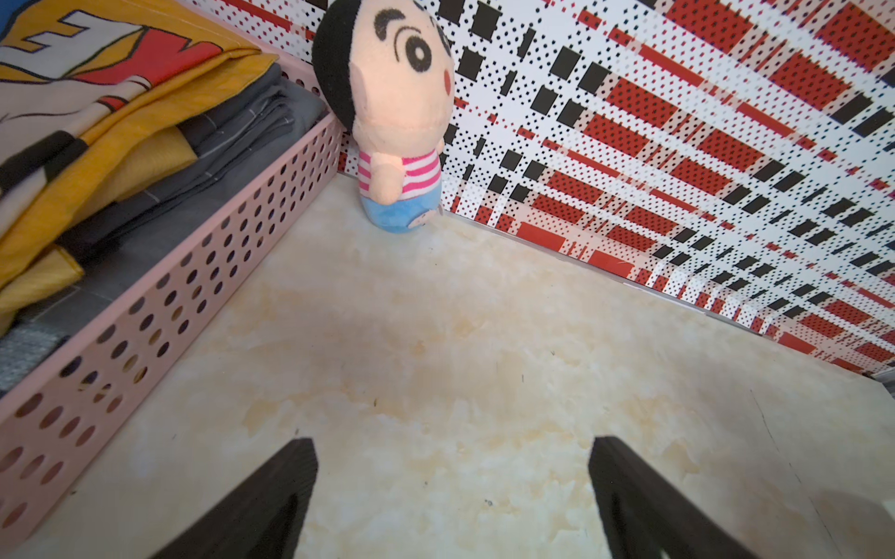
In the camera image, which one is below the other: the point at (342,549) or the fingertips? the point at (342,549)
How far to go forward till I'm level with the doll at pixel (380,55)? 17.7 cm
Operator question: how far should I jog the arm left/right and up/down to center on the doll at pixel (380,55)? 4.5 cm left and 11.6 cm up
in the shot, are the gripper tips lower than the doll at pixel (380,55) yes
